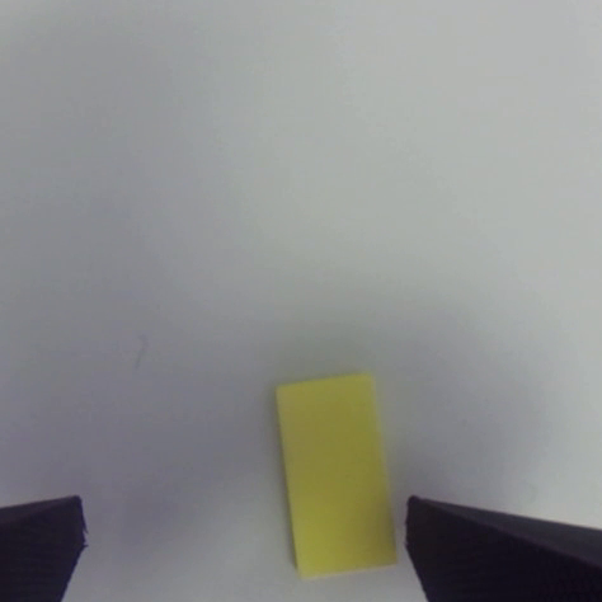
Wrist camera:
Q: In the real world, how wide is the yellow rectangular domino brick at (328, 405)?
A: Something like 2 cm.
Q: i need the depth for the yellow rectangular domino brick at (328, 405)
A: Its depth is about 12 cm.
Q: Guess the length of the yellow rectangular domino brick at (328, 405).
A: around 4 cm
